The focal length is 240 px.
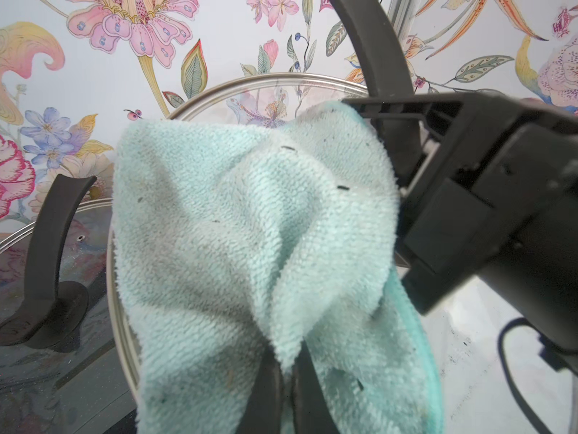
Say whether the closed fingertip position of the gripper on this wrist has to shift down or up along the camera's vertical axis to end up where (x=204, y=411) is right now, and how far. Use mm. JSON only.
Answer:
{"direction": "down", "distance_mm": 18}

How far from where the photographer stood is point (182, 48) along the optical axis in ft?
1.114

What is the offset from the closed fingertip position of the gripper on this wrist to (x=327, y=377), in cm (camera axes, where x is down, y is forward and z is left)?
(1.1, 0.1, -1.6)

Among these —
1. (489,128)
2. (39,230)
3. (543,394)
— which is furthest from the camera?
(543,394)

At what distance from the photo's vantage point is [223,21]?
1.137ft

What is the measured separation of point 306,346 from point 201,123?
0.372 ft

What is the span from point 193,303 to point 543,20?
0.587 meters

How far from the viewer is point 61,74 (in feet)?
0.922

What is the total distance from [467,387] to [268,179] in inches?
15.41

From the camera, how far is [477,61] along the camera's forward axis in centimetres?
44.8

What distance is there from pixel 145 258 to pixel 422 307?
0.117 m

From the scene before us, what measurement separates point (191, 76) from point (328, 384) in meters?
0.416

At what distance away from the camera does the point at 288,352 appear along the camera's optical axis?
8.2 cm

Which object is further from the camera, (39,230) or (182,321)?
(39,230)

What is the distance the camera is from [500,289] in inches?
3.34

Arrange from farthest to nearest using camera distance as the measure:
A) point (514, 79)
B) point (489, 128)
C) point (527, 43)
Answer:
point (514, 79)
point (527, 43)
point (489, 128)

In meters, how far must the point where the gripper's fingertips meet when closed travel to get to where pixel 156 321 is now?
0.054

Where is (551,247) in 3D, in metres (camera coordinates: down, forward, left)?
(0.008, 0.071, -0.076)

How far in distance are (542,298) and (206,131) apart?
14.7 centimetres

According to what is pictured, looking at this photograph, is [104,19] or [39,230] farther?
[104,19]

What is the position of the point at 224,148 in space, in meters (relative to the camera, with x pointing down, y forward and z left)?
(-0.033, 0.125, 0.033)

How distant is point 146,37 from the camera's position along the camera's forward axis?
1.006 ft

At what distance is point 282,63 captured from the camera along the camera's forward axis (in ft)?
1.474

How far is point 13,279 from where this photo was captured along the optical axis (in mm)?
313

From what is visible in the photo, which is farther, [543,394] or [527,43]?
[527,43]

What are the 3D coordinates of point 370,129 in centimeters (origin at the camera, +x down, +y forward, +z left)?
(-3.9, 11.4, -3.8)

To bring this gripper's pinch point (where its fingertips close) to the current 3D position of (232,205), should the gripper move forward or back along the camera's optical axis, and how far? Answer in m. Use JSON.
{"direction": "forward", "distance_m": 0.018}
